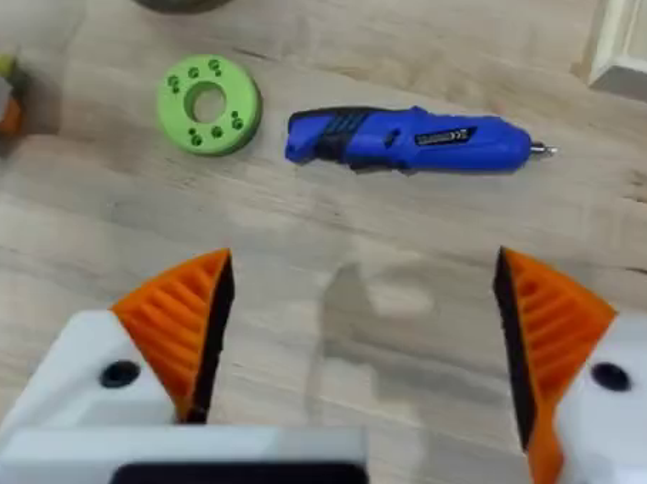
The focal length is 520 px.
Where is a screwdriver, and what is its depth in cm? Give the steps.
Position in the image: (411, 140)
Edge pixels: (287, 137), (533, 141)
Span in pixels = √((533 − 287)² + (141 − 137)²) = 246 px
Physical span ≈ 20.3 cm
Distance = focal length × physical span / span in pixels = 520 × 20.3 / 246 = 42.9 cm
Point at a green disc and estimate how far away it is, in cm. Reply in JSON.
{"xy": [211, 106], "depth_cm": 47.2}
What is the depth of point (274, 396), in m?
0.454
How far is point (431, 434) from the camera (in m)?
0.447
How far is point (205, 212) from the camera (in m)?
0.468
